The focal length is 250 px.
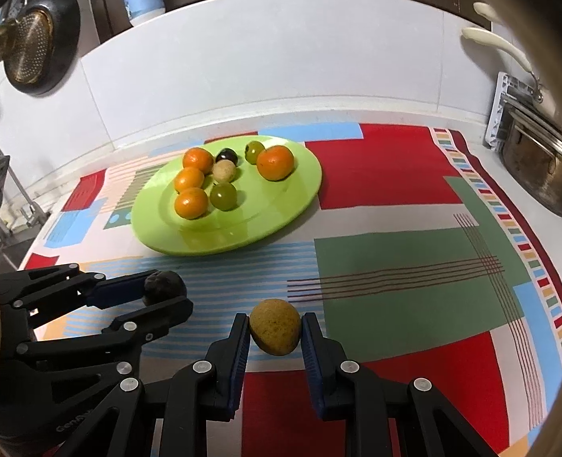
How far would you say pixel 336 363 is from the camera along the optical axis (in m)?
0.075

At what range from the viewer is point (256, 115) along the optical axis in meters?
0.349

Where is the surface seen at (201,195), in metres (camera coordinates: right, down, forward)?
(-0.078, -0.034, 0.233)

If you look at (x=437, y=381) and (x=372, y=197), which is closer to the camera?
(x=437, y=381)

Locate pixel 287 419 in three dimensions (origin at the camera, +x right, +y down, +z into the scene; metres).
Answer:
(0.004, 0.111, 0.113)

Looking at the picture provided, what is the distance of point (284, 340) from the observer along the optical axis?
10.1cm

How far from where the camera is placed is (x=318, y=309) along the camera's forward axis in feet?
0.542

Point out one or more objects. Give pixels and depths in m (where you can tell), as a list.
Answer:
- yellow-brown fruit (274, 326): 0.102 m
- green plate (295, 203): 0.222 m
- strainer (28, 47)
- colourful patterned cloth (391, 167): 0.287 m

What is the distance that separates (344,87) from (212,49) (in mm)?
206

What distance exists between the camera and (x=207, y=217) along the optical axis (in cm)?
24.5

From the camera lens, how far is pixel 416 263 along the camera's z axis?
0.183 metres

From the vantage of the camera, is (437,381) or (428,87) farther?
(428,87)

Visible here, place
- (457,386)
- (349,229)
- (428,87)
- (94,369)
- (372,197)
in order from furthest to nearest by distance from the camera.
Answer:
(428,87) > (372,197) > (349,229) > (457,386) > (94,369)

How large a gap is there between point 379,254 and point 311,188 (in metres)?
0.088

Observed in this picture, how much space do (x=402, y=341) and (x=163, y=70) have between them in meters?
0.441

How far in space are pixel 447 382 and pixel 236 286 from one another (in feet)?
0.566

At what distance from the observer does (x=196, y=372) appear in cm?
6.8

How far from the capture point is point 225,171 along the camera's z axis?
0.270 m
